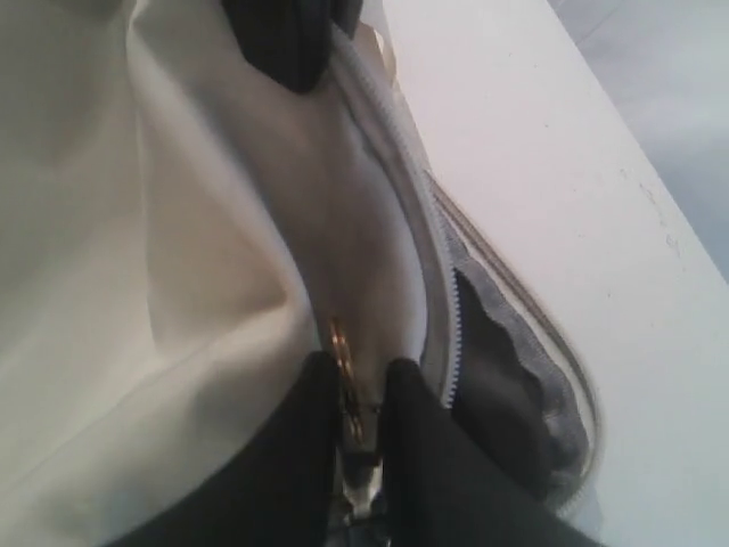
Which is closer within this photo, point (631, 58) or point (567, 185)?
point (567, 185)

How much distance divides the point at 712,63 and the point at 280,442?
0.580 meters

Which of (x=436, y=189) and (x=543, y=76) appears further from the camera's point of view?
(x=543, y=76)

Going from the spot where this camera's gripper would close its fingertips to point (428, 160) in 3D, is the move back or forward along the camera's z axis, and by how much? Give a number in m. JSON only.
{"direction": "forward", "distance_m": 0.301}

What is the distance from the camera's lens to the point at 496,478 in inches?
2.99

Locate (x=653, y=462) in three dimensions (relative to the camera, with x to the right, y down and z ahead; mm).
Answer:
(201, 147, 393)

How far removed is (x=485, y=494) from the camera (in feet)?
0.234

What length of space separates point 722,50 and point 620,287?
0.248 metres

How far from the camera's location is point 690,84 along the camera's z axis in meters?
0.536

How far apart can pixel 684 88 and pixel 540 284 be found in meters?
0.281

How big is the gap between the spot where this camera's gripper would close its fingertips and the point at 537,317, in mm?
303

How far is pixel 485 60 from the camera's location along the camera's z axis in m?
0.485

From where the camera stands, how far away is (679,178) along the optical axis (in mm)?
565

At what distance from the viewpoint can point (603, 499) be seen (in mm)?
367

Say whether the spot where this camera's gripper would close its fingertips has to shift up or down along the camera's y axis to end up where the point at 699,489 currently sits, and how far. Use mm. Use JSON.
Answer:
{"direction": "down", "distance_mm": 137}

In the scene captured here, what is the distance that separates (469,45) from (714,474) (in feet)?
1.257

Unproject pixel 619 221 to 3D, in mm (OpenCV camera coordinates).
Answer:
(213, -23, 471)

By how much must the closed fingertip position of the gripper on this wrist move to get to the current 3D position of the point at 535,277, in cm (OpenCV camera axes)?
(12.9, -1.1, 29.7)

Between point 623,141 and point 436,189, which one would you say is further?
point 623,141

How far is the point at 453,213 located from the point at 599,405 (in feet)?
0.542

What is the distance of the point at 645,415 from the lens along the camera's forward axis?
405 mm

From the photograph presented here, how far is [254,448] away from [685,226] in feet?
1.692

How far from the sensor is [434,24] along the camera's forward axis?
0.479 m

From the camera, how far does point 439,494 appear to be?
0.070m

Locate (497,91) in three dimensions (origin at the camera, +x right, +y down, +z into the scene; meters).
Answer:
(0.113, -0.133, 0.476)
